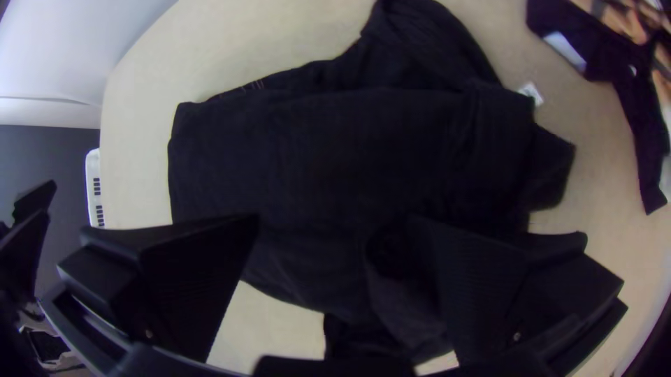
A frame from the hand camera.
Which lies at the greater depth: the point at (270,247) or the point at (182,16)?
The point at (182,16).
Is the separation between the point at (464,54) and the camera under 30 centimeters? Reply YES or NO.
YES.
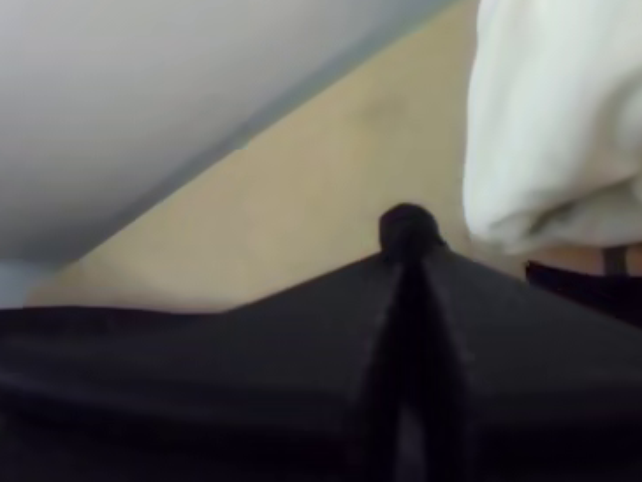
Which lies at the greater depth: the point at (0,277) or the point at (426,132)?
The point at (0,277).
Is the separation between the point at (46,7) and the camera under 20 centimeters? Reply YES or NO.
NO.
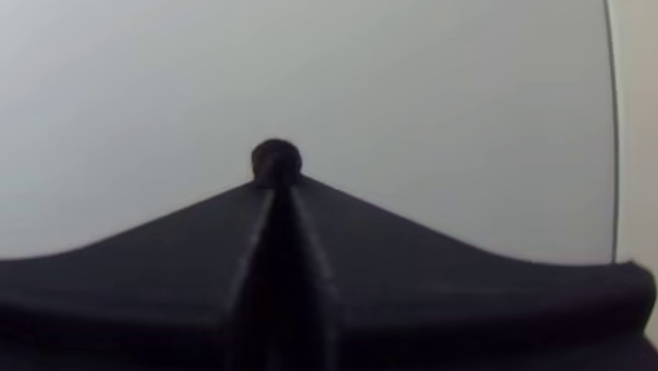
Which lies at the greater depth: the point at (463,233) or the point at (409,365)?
The point at (463,233).
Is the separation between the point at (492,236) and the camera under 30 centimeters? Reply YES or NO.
NO.
